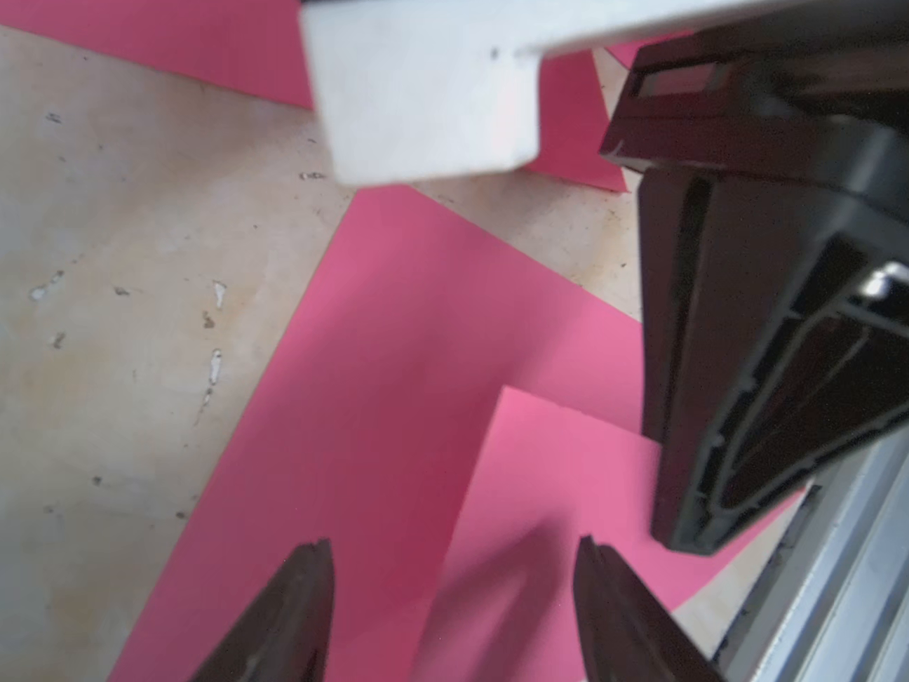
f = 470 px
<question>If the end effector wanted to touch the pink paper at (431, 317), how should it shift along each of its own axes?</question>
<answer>0.0 inches left, 0.1 inches up, 3.1 inches forward</answer>
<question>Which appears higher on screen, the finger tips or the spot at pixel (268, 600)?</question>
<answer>the finger tips</answer>
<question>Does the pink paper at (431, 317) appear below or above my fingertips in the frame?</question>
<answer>above</answer>
